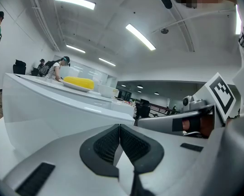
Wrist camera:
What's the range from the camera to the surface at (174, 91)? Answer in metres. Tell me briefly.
5.82m from the camera.
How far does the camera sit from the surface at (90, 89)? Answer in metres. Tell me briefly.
Depth: 0.27m.
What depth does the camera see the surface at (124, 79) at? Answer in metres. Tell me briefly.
Approximately 5.09m.
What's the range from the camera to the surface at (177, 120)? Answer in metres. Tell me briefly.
About 0.09m from the camera.
